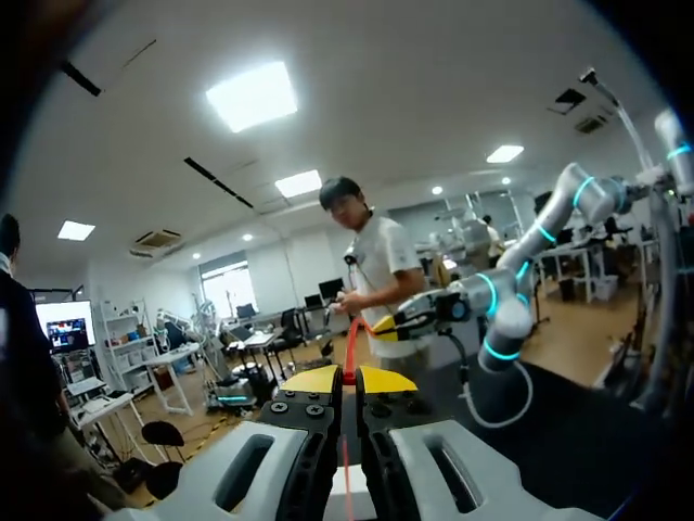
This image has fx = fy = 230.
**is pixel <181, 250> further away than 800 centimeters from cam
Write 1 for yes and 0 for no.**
0

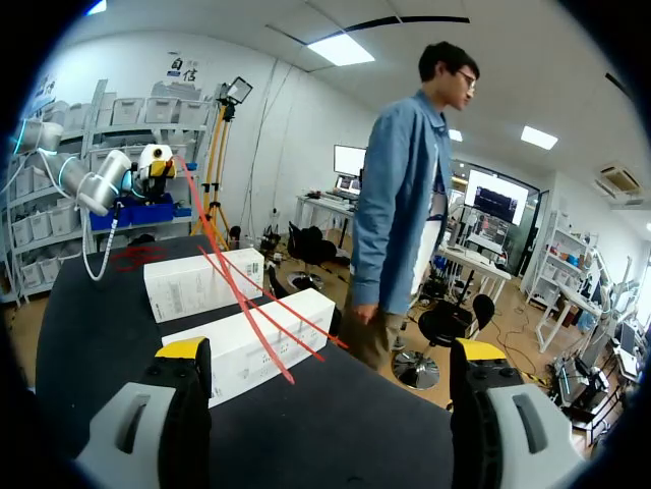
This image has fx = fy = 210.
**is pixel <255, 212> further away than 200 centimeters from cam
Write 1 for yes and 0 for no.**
1

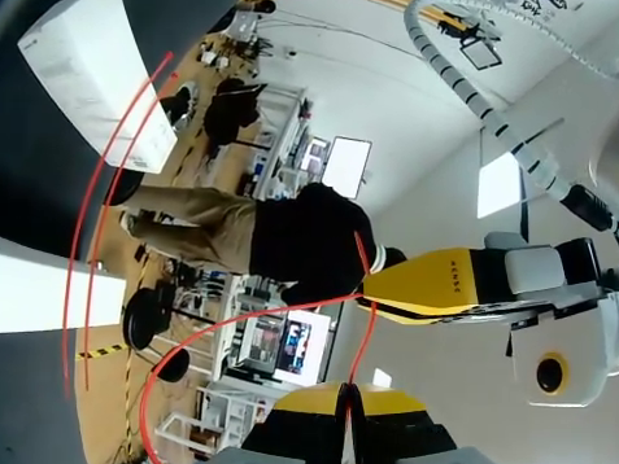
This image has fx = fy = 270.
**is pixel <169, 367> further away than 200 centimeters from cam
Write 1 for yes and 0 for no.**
0

